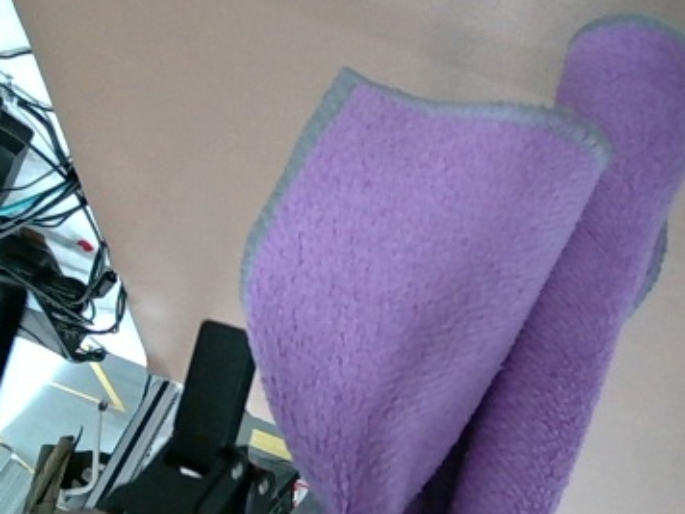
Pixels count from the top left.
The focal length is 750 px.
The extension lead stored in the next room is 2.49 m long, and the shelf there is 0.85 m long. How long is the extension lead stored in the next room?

2.49 m

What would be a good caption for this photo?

A folded purple cloth with grey edging in front of a robot gripper, above a beige surface.

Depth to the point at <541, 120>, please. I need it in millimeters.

159

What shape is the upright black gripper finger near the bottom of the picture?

Roughly rectangular, with rounded corners

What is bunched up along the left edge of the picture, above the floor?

It is a tangle of mostly black cables.

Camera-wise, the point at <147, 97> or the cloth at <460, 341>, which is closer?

cloth at <460, 341>

